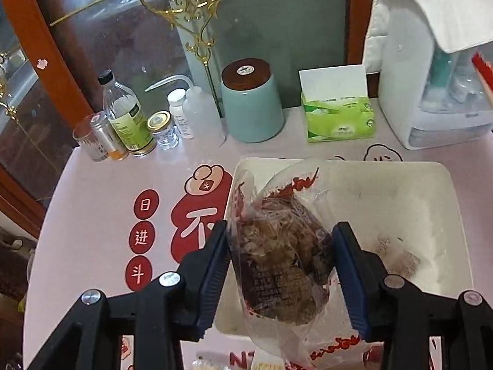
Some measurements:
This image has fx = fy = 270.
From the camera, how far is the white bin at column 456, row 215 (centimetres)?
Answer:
I'd say 29.6 centimetres.
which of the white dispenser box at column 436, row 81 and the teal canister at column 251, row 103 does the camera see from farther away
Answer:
Looks like the teal canister.
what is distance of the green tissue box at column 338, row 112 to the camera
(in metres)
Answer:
Roughly 0.460 metres from the viewpoint.
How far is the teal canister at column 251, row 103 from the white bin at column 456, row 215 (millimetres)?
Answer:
Just about 353 millimetres.
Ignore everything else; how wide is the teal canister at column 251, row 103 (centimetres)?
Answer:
It measures about 9.8 centimetres.
